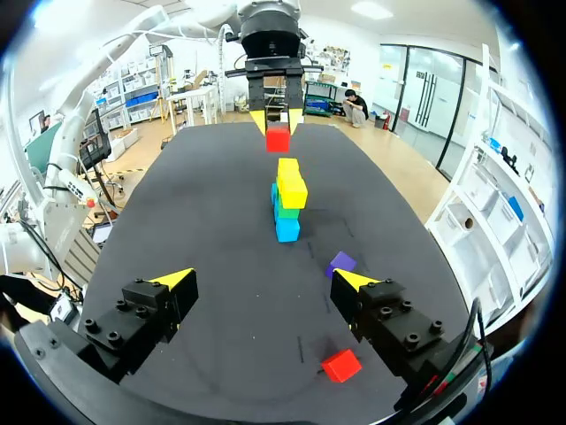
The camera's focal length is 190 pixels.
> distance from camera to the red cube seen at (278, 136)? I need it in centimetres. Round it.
24
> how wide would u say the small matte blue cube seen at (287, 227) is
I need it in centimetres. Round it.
3
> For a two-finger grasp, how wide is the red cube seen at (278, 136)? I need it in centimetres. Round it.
3
